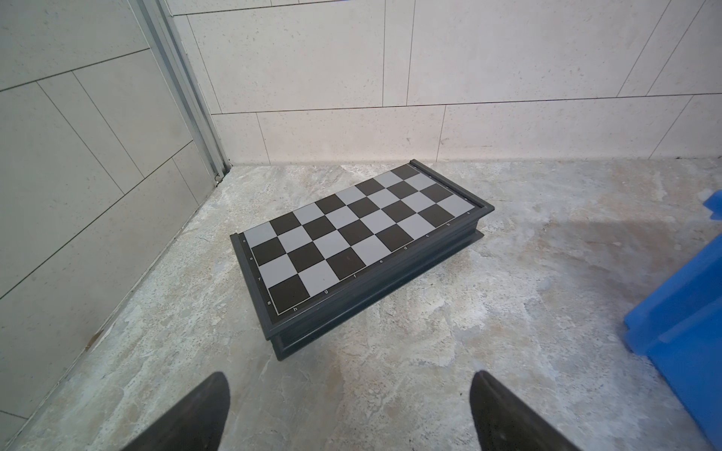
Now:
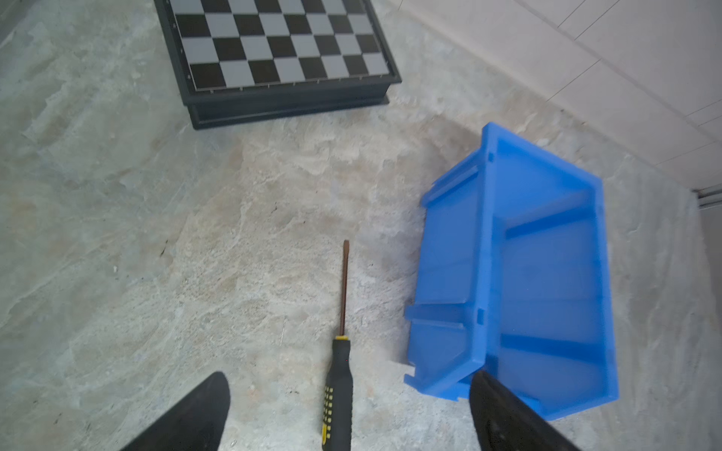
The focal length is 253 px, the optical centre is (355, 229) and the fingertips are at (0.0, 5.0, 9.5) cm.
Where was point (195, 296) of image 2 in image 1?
out of view
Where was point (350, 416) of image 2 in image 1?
out of view
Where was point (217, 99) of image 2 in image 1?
[302, 316]
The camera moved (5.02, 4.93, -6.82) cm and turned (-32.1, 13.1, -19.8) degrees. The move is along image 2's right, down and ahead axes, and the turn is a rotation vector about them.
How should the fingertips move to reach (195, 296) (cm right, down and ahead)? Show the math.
Match in image 1: out of view, so can't triangulate
Depth ≈ 23.2 cm
Right of the camera ≈ -14.7 cm
Down from the camera ≈ 5.7 cm
From the fingertips = (right, down, depth) - fingertips = (-14.7, 5.7, 23.2) - (0.0, 5.0, 9.5) = (-14.7, 0.7, 13.7) cm
Would closing now pinch that exact spot? no
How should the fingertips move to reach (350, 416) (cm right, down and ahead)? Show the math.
Match in image 1: out of view, so can't triangulate
Depth ≈ 23.4 cm
Right of the camera ≈ -0.4 cm
Down from the camera ≈ 16.2 cm
From the fingertips = (right, down, depth) - fingertips = (-0.4, 16.2, 23.4) - (0.0, 5.0, 9.5) = (-0.4, 11.2, 13.9) cm
Would closing now pinch that exact spot? no
